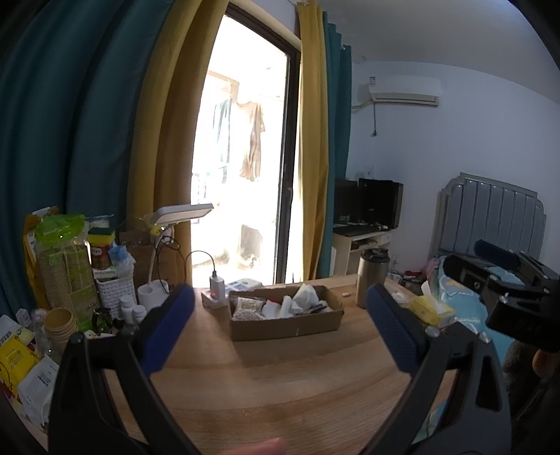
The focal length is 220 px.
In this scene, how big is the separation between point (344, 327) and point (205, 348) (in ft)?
1.100

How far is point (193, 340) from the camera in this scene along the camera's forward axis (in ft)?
1.319

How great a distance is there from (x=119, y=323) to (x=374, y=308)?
1.734ft

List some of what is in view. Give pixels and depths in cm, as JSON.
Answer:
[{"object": "yellow tissue pack", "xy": [432, 309], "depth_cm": 43.0}, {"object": "wooden bench", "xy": [280, 385], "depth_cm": 30.8}, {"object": "white desk lamp", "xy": [153, 296], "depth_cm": 44.1}, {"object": "open cardboard box", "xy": [287, 325], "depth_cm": 42.8}, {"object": "steel tumbler", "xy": [371, 276], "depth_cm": 53.0}]

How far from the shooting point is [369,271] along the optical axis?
1.748 feet

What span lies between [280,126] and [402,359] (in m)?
1.559

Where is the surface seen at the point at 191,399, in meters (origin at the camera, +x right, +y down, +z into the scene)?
(-0.145, 0.287, 0.248)

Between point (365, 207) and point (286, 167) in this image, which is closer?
point (286, 167)

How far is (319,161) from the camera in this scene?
1.230 m

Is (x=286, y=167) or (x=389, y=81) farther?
(x=389, y=81)

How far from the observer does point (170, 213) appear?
32.4 cm

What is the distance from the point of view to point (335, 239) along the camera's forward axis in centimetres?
148.8

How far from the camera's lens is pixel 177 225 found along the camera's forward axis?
65.5 cm

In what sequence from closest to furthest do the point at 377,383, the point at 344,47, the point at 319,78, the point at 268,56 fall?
1. the point at 377,383
2. the point at 319,78
3. the point at 268,56
4. the point at 344,47

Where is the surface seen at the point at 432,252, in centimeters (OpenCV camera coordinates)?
(161.5, 27.9, 182.8)

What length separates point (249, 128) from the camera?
1.741 meters

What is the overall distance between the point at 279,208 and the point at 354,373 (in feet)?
4.077

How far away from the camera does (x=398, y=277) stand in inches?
80.34
